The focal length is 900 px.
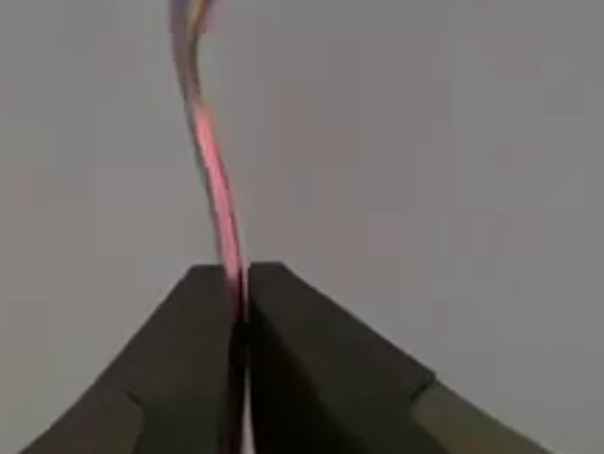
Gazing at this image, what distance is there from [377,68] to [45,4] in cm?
6.6

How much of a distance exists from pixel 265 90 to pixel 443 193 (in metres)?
0.036

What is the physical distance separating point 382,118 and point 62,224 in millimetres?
59

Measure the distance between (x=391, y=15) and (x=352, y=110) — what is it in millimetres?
21

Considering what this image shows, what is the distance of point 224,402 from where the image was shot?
0.237 ft

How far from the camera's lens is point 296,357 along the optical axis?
83 mm

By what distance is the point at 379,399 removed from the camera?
0.074 meters

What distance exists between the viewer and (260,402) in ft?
0.312

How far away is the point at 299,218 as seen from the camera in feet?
0.508

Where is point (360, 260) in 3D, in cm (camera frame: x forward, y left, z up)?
(15.2, -0.9, -0.5)

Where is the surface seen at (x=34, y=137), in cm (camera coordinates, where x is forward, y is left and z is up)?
(16.0, 4.9, 1.6)

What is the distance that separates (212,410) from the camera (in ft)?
0.230

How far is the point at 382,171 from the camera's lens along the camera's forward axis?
158 millimetres

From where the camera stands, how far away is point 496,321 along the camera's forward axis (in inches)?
5.86

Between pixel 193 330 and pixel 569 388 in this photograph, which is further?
pixel 569 388

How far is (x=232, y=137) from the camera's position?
0.160 meters

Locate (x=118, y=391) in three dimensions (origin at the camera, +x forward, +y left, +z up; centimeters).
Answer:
(7.2, 1.5, -1.3)

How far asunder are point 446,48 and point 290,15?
0.095ft

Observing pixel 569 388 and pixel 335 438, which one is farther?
pixel 569 388

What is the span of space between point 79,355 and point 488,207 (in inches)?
2.81
